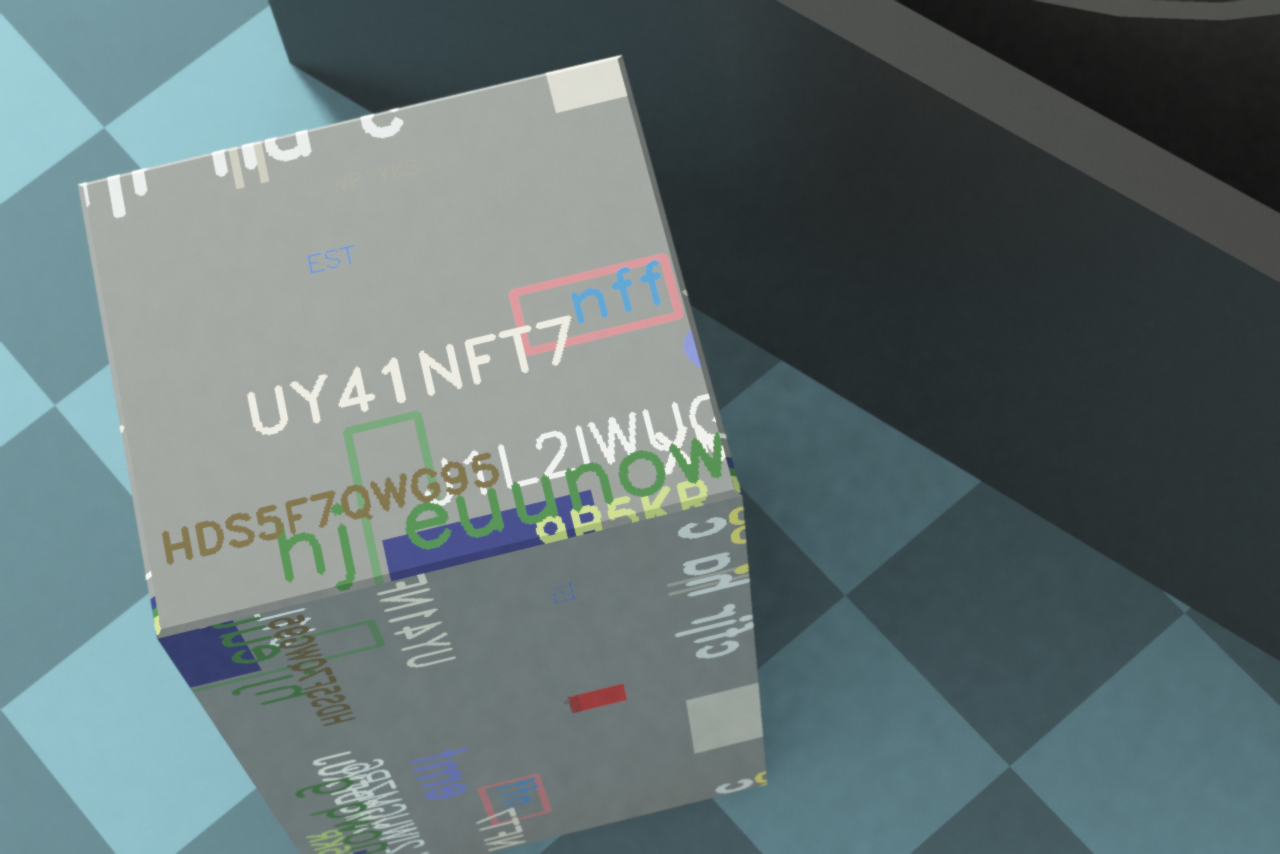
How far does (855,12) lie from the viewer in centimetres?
38.9

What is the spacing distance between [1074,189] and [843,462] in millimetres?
119

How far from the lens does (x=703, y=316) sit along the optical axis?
0.505 m

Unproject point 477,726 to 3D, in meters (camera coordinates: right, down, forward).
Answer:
(-0.024, 0.044, 0.408)

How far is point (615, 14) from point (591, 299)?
0.077 m

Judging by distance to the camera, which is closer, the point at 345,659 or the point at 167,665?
the point at 345,659

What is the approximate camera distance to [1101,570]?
480 mm

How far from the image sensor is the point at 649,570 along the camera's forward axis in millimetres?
369

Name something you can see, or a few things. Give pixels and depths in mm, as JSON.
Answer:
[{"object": "box", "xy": [435, 470], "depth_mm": 357}]

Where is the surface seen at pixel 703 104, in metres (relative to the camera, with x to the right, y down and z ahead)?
(0.010, -0.050, 0.433)

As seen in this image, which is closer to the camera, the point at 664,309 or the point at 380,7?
the point at 664,309

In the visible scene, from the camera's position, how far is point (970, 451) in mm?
481

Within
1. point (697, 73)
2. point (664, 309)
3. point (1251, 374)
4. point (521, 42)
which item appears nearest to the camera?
point (664, 309)

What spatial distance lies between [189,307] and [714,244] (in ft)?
0.427

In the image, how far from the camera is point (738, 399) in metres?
0.498

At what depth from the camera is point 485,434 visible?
358mm

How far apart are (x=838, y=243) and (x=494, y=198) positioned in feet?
0.290

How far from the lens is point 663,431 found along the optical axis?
357mm
